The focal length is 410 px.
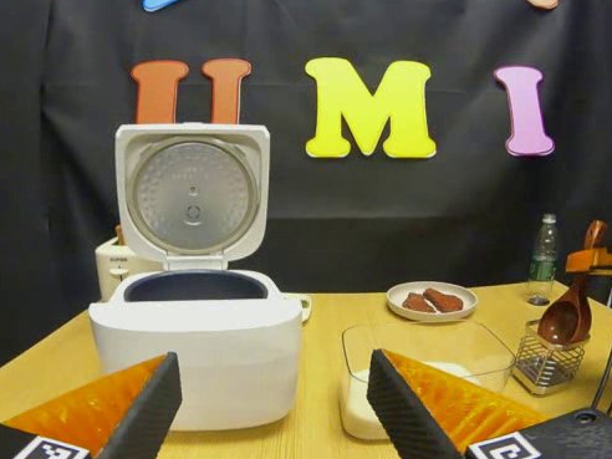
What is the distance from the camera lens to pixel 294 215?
37.52 inches

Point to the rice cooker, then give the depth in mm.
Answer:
[197,348], 337 mm

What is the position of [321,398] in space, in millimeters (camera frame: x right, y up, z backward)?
(22, -249, -472)

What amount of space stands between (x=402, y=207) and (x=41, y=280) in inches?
36.89

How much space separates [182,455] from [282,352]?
17.5 centimetres

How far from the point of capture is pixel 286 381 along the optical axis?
1.269 feet

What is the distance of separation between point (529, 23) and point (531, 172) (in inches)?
19.15

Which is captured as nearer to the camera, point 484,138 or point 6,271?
point 6,271

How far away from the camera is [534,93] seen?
34.87 inches

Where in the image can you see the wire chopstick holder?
(544, 360)

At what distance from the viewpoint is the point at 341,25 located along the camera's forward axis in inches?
34.68

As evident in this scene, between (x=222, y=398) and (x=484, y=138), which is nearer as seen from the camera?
(x=222, y=398)

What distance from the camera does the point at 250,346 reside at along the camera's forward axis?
35.3 cm

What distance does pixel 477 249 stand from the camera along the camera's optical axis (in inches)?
38.63

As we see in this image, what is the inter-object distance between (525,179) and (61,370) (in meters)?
1.117

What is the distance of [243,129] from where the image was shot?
1.730 ft

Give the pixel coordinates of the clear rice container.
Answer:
[419,347]

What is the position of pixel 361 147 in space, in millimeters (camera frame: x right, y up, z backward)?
(136, 223, -936)

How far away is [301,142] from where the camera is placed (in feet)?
3.045

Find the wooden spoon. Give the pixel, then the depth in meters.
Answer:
(572, 307), 0.442 meters

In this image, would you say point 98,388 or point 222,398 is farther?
point 222,398
